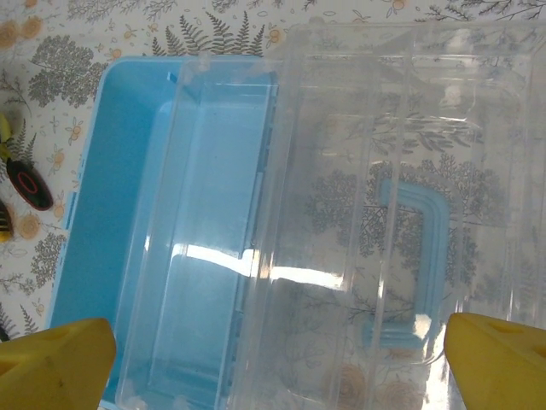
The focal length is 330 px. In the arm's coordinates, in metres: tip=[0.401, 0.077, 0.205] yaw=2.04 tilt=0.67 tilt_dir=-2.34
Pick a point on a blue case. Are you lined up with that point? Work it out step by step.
Blue case: at (112, 214)
Going straight down, the gripper lands at: (334, 288)
Error right in the image ~ -0.195 m
Error up in the image ~ 0.067 m
Image right, in the arm's axes = (cos(yaw), sin(yaw)) = (cos(2.04), sin(2.04)) = (-0.452, 0.892)
Image up, in the arm's axes = (-sin(yaw), cos(yaw)) = (-0.892, -0.452)
Move = error right * image right + error up * image up = -0.195 * (-0.452, 0.892) + 0.067 * (-0.892, -0.452) = (0.028, -0.204) m
Target = tip + move = (0.401, 0.077) + (0.028, -0.204) = (0.429, -0.127) m
Length of the move = sqrt(0.028**2 + (-0.204)**2) = 0.206 m
Lined up (within 0.02 m)? 0.206 >= 0.02, so no
